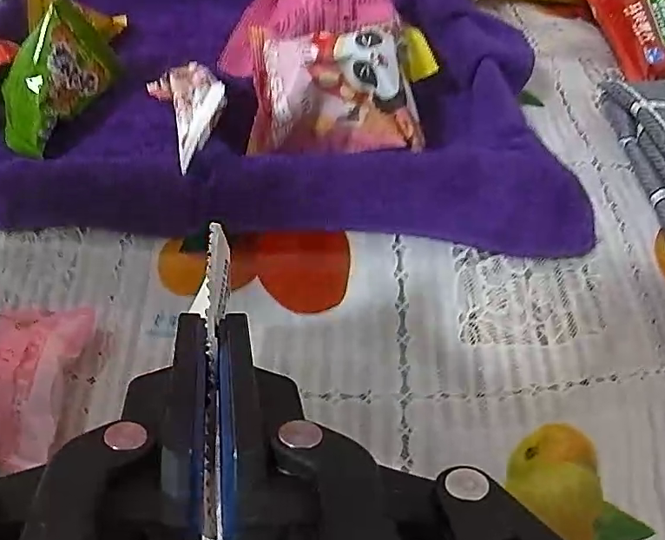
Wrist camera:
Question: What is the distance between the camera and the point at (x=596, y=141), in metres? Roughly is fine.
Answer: 0.28 m

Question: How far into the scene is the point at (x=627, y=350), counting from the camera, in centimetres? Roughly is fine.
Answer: 21 cm

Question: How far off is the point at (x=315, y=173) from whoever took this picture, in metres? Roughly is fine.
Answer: 0.22 m

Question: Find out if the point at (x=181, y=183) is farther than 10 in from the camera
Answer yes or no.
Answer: no

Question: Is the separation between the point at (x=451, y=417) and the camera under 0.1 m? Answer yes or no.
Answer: no

